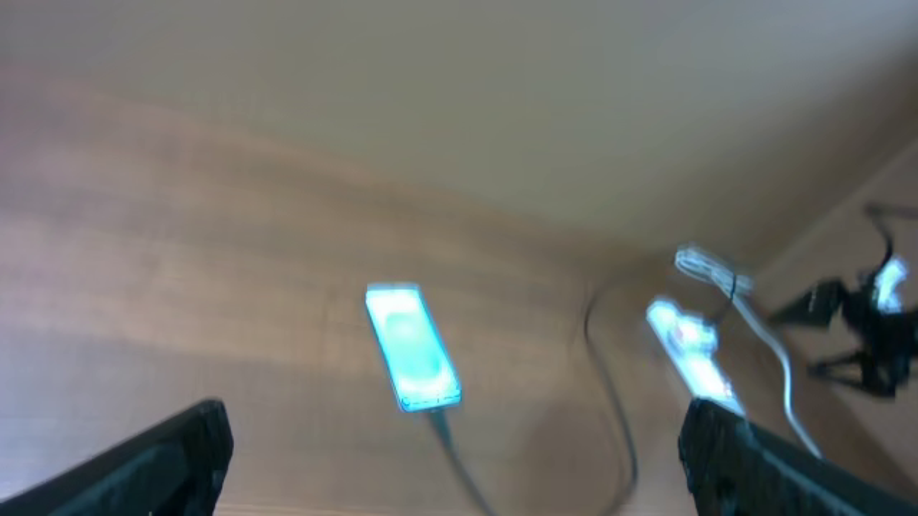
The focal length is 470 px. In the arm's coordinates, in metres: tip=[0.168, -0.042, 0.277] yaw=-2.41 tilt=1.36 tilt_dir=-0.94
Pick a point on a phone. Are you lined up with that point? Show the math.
Phone: pixel (422, 371)
Where the gripper would land if it went straight down: below the picture
Gap right in the picture ≈ 0.094 m
Gap up in the picture ≈ 0.244 m
Picture right, in the arm's axes = (cos(yaw), sin(yaw)) = (cos(-2.41), sin(-2.41)) = (-0.744, -0.668)
Picture up, in the arm's axes = (-sin(yaw), cos(yaw)) = (0.668, -0.744)
Move = gap right × picture right + gap up × picture up = 0.094 × (-0.744, -0.668) + 0.244 × (0.668, -0.744) = (0.093, -0.244) m
New position = tip + move = (0.168, -0.042) + (0.093, -0.244) = (0.261, -0.286) m
Length of the move = √(0.093² + (-0.244)²) = 0.261 m
Lined up (within 0.02 m)? 0.261 ≥ 0.02, so no
